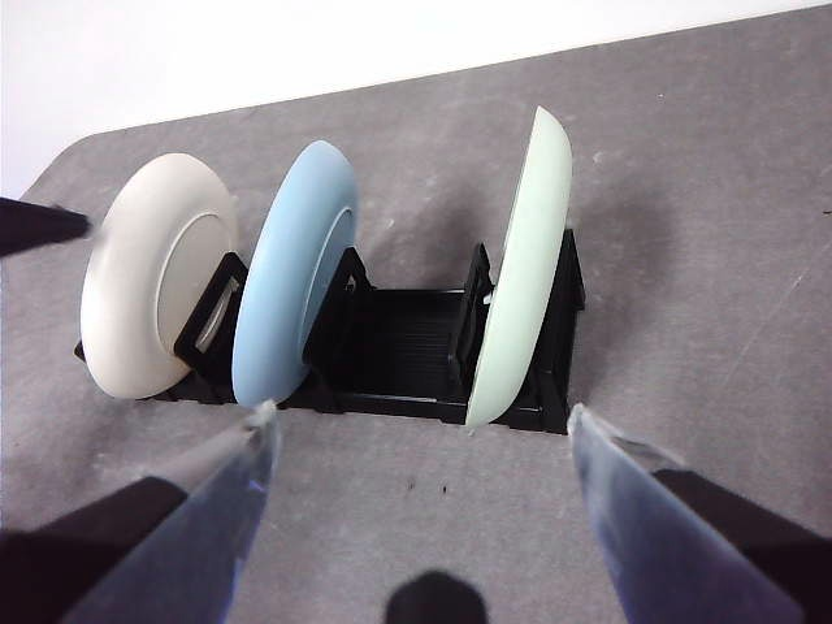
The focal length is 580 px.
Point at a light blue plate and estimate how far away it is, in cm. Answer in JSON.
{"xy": [307, 233], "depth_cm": 35.3}
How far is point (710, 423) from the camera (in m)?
0.37
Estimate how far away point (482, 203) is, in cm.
57.2
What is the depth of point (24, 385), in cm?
61.8
